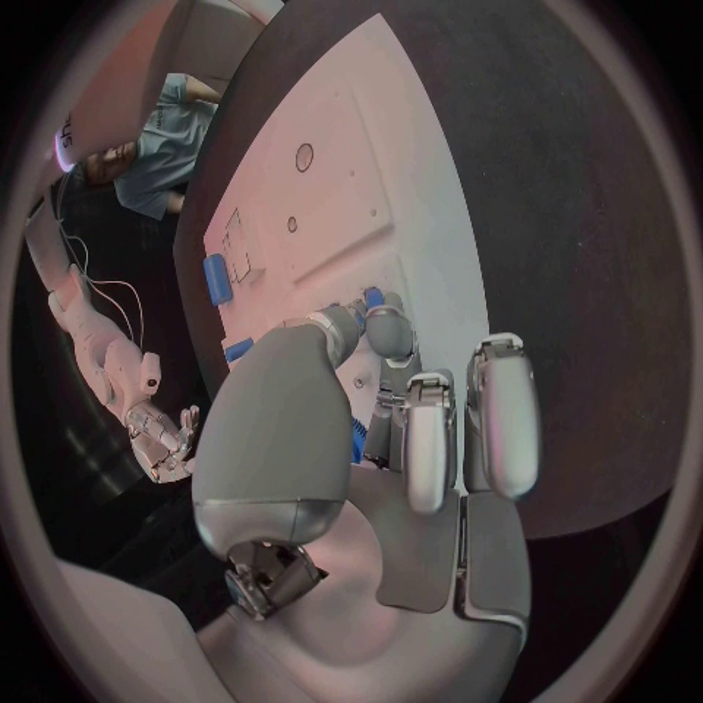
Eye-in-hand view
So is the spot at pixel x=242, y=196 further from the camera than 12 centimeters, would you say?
yes
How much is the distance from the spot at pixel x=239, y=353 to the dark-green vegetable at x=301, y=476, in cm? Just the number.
no dark-green vegetable in view
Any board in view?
yes
